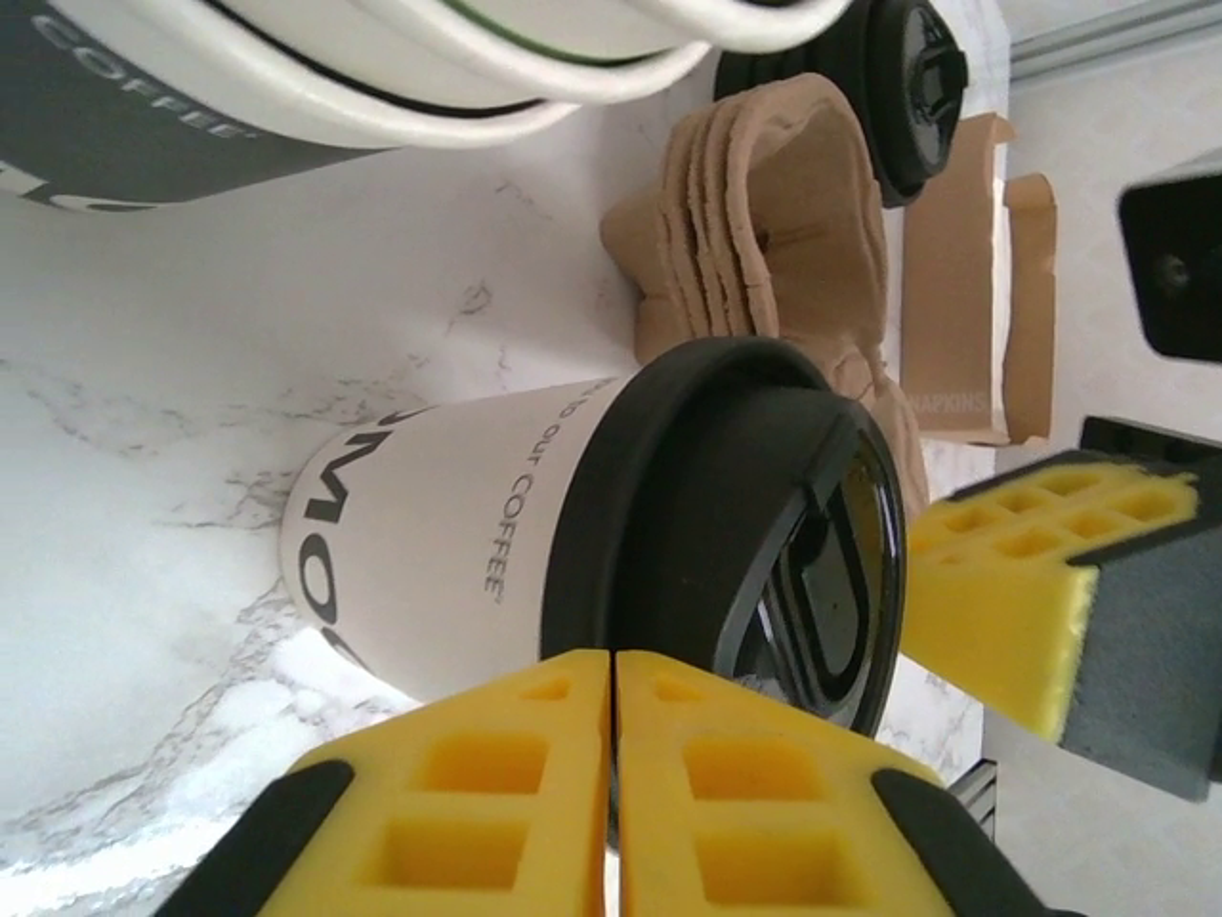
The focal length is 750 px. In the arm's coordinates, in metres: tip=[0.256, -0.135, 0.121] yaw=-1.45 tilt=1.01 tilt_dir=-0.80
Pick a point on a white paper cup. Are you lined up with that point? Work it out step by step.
White paper cup: at (449, 535)
Spot straight below the gripper: (457, 649)
Error right in the picture ~ 0.002 m
Error up in the picture ~ 0.018 m
Picture right, in the arm's axes = (cos(yaw), sin(yaw)) = (cos(-1.45), sin(-1.45)) = (0.121, -0.993)
Picture up, in the arm's axes = (-sin(yaw), cos(yaw)) = (0.993, 0.121)
Move = error right * picture right + error up * picture up = 0.002 * (0.121, -0.993) + 0.018 * (0.993, 0.121) = (0.018, 0.000) m
Target = tip + move = (0.256, -0.135) + (0.018, 0.000) = (0.274, -0.135) m
Length of the move = sqrt(0.018**2 + 0.000**2) = 0.018 m
Lined up (within 0.02 m)? 0.018 < 0.02, so yes
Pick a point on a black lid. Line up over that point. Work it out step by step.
Black lid: at (755, 526)
Spot straight below the gripper: (457, 649)
Error right in the picture ~ 0.010 m
Error up in the picture ~ 0.021 m
Picture right, in the arm's axes = (cos(yaw), sin(yaw)) = (cos(-1.45), sin(-1.45)) = (0.121, -0.993)
Picture up, in the arm's axes = (-sin(yaw), cos(yaw)) = (0.993, 0.121)
Move = error right * picture right + error up * picture up = 0.010 * (0.121, -0.993) + 0.021 * (0.993, 0.121) = (0.022, -0.007) m
Target = tip + move = (0.256, -0.135) + (0.022, -0.007) = (0.278, -0.142) m
Length of the move = sqrt(0.022**2 + (-0.007)**2) = 0.023 m
Already lined up (within 0.02 m)? 0.023 >= 0.02, so no
